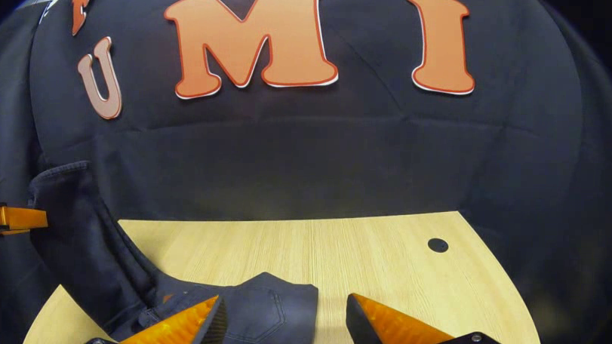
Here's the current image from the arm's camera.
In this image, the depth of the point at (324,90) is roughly 0.471 m.
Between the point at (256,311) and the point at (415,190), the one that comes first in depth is the point at (256,311).
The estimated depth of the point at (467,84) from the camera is 0.428 m.
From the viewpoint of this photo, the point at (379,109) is 0.487 m away.
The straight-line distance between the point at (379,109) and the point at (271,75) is 0.236 m.
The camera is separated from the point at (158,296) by 0.355 m.
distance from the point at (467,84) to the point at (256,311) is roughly 0.662 m
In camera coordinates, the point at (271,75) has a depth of 0.459 m.
